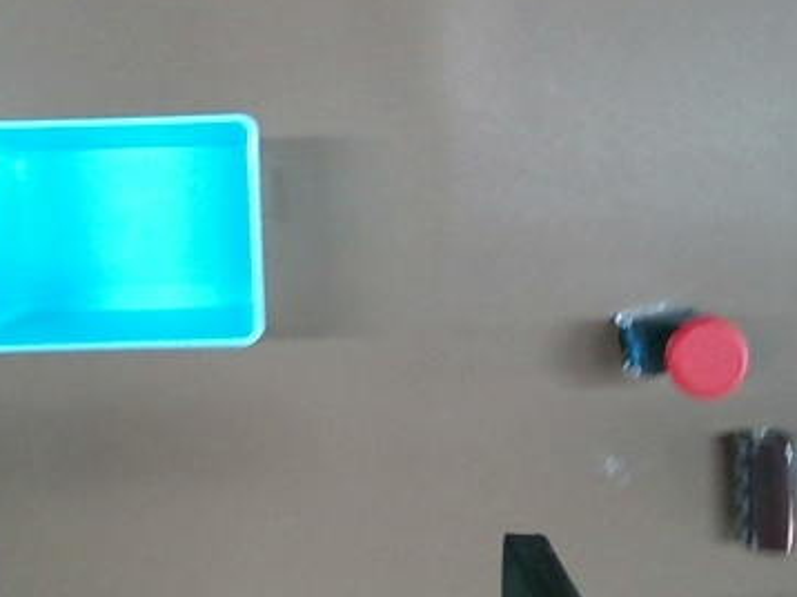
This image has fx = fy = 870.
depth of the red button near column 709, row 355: 404 mm
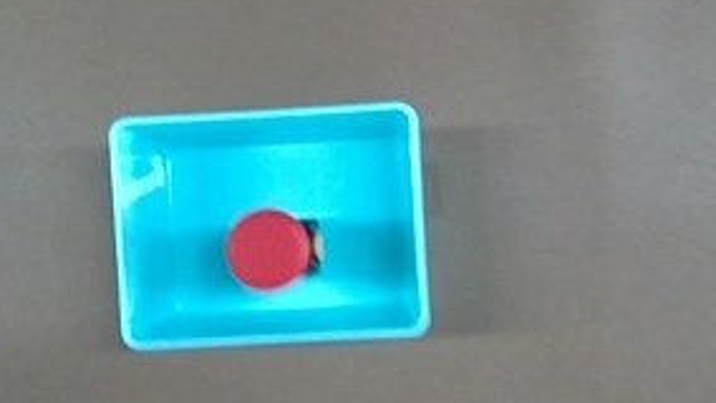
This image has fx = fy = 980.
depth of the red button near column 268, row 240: 446 mm
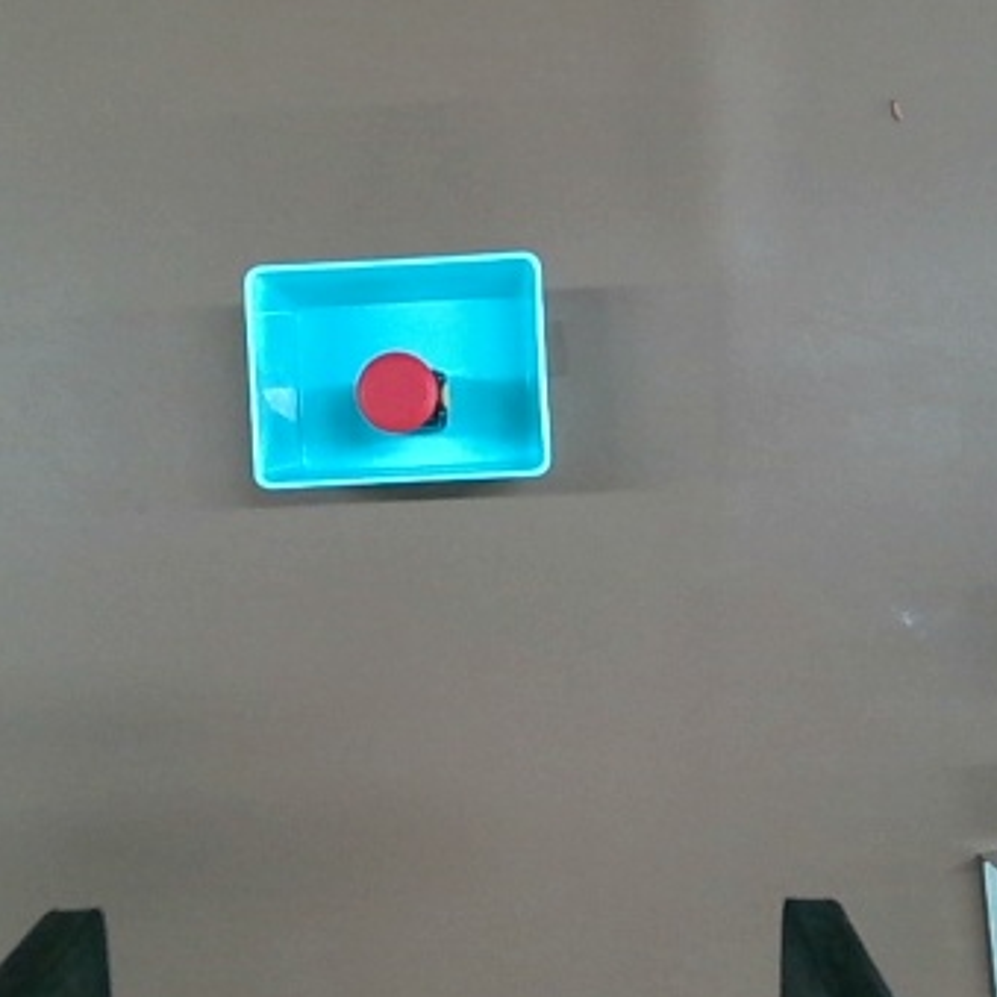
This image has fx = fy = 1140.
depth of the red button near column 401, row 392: 541 mm
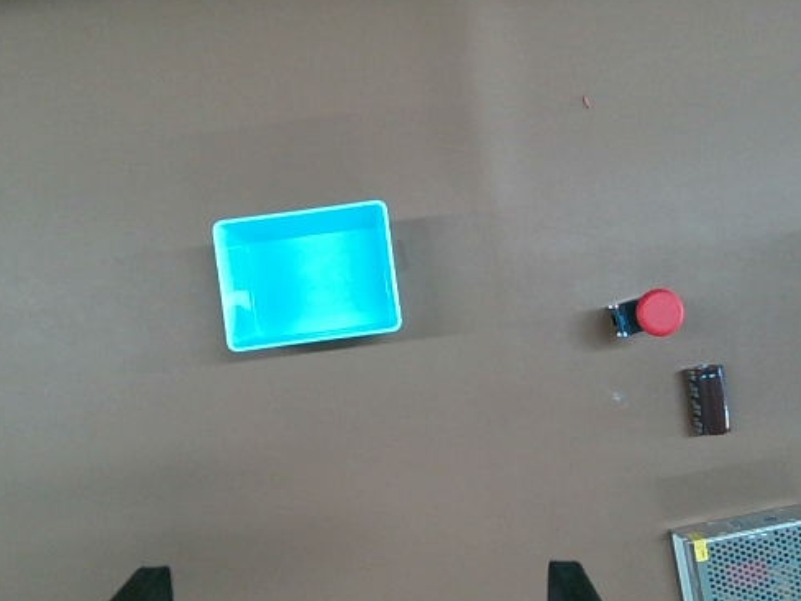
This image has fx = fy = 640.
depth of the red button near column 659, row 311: 514 mm
